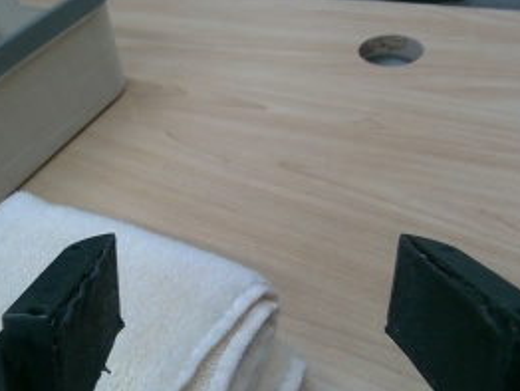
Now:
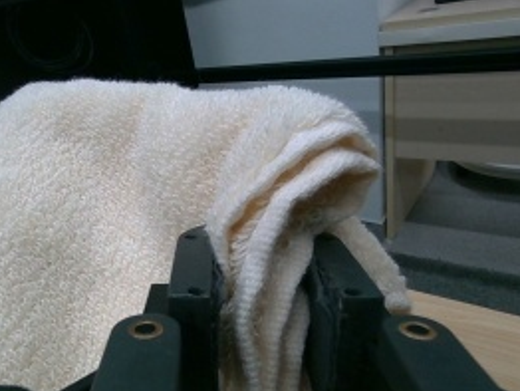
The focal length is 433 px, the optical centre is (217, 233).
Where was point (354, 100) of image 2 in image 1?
out of view
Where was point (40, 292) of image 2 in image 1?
out of view
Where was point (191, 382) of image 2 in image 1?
on the gripper
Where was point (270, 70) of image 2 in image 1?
out of view
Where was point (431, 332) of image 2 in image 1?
on the gripper
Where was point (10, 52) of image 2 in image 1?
out of view
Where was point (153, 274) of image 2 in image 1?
out of view
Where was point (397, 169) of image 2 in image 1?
out of view
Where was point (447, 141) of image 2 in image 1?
out of view
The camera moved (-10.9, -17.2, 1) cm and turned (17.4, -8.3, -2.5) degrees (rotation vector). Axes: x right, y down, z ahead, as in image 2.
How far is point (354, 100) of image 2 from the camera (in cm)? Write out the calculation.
Match in image 1: out of view, so can't triangulate
Depth ≈ 135.5 cm
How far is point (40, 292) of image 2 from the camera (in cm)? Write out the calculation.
Match in image 1: out of view, so can't triangulate
Depth ≈ 11.5 cm
